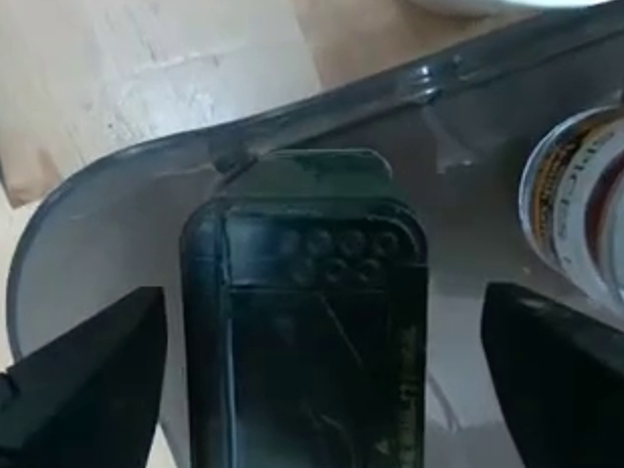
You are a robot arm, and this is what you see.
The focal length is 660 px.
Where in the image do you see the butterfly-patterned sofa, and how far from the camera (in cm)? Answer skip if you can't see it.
skip
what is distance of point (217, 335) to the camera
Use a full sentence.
Point (217, 335) appears at a camera distance of 8.5 centimeters.
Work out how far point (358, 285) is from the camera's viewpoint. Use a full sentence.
The distance between the camera and point (358, 285) comes out to 8.3 centimeters.
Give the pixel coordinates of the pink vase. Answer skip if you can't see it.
skip
